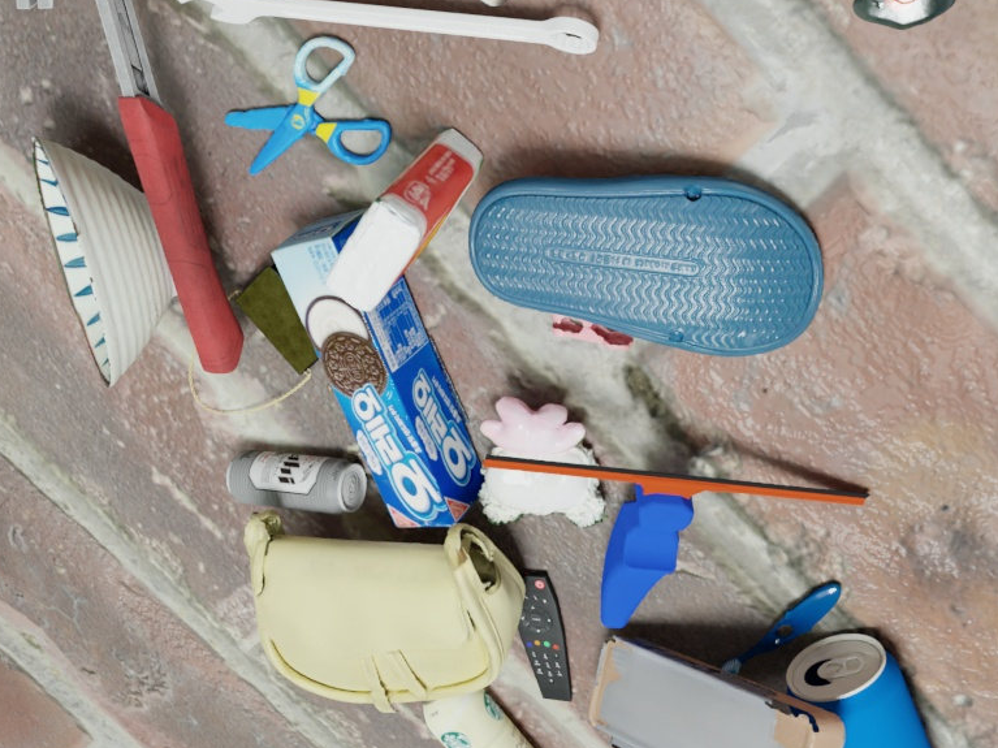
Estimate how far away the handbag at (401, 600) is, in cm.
90.5
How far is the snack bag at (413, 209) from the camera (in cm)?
73.1
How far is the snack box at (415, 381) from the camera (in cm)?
83.7
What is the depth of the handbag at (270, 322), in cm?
90.1
